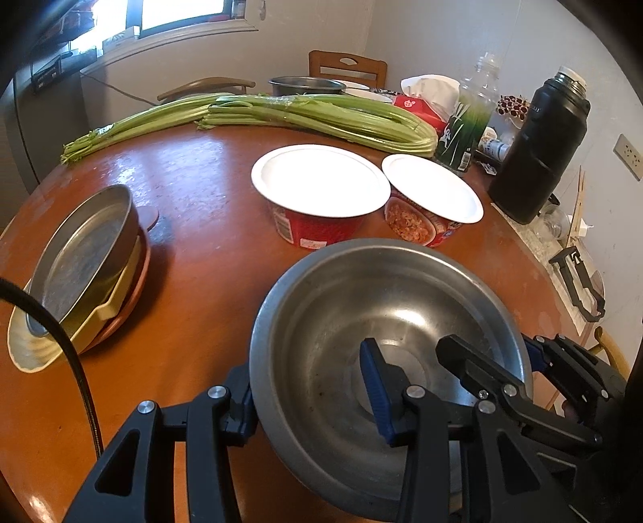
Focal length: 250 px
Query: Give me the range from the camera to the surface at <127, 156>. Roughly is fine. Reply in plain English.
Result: Looking through the camera, the surface at <127, 156> is about 28 centimeters away.
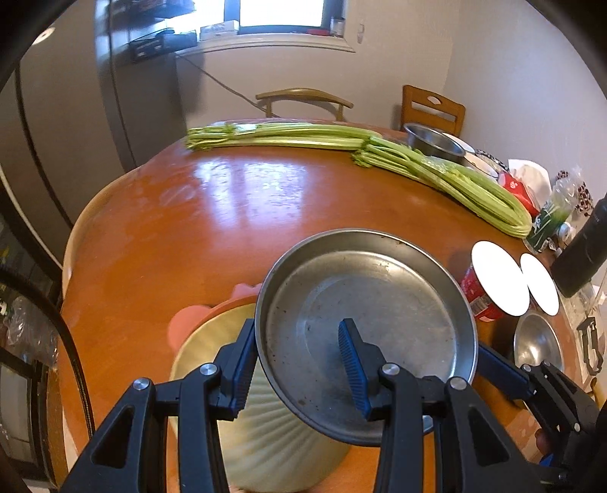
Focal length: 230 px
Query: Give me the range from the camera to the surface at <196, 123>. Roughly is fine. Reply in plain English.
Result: Looking through the camera, the surface at <196, 123> is about 103 centimeters away.
